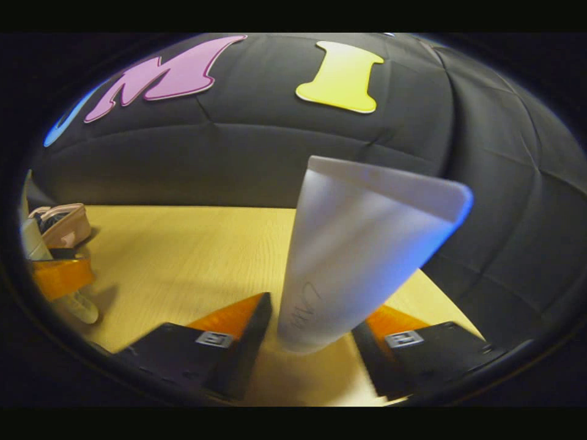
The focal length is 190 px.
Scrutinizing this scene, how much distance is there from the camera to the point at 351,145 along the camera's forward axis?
356 millimetres

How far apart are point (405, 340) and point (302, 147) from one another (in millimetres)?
377

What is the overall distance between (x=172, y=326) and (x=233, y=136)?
1.170 ft

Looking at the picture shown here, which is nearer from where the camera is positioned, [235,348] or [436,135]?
[235,348]

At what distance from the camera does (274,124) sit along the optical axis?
1.026ft

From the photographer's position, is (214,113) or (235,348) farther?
(214,113)

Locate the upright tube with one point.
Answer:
[352,256]

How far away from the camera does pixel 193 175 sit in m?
0.34

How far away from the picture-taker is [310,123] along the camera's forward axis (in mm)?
319

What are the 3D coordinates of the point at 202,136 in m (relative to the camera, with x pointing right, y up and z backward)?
(-0.186, 0.194, -0.295)

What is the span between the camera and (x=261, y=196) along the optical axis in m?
0.41

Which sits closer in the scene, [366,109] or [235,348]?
[235,348]

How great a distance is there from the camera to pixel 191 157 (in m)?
0.32

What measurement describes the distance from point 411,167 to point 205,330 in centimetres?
53.8

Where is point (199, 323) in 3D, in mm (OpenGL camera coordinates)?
(-59, -69, -82)

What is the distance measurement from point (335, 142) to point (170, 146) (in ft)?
1.17

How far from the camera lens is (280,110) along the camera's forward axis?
29.5 cm

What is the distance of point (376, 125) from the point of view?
0.33 m
